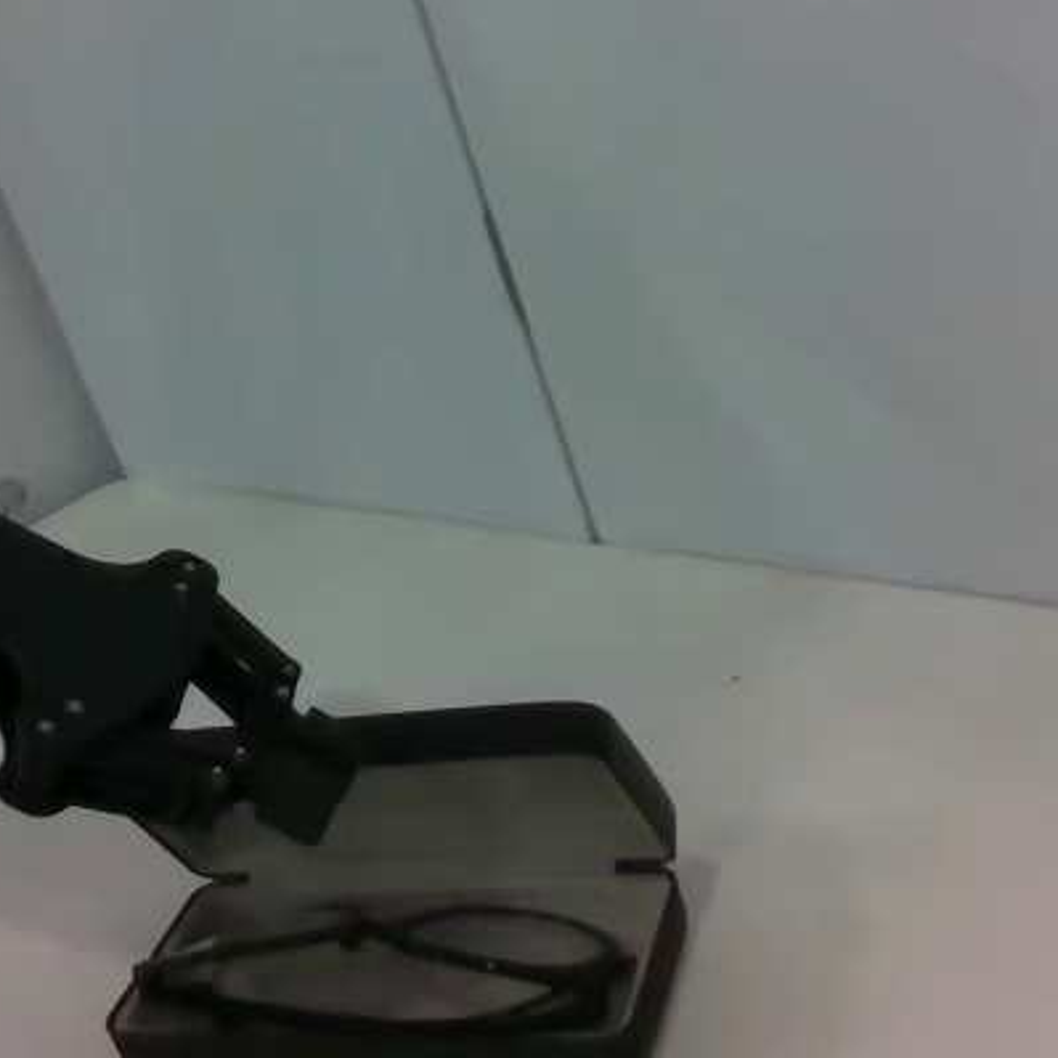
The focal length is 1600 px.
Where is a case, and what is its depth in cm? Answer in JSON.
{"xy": [515, 804], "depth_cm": 43.9}
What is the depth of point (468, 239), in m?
0.662
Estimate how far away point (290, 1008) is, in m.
0.463
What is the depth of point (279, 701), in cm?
43.6
